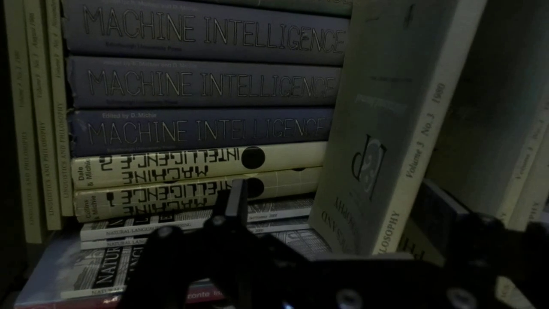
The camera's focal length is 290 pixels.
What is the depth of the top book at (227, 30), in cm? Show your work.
Physical size ≈ 22.5 cm
Edges: (63, 24), (348, 36)
Size in the image = sqrt((348 - 63)^2 + (36 - 24)^2) = 285 px
Distance from the camera = focal length * physical size / size in the image = 290 * 22.5 / 285 = 22.9 cm
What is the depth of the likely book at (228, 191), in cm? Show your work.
Physical size ≈ 22.4 cm
Edges: (74, 207), (318, 182)
Size in the image = sqrt((318 - 74)^2 + (207 - 182)^2) = 245 px
Distance from the camera = focal length * physical size / size in the image = 290 * 22.4 / 245 = 26.5 cm
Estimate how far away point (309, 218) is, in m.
0.311
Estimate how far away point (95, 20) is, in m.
0.210
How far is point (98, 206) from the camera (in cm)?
25.0
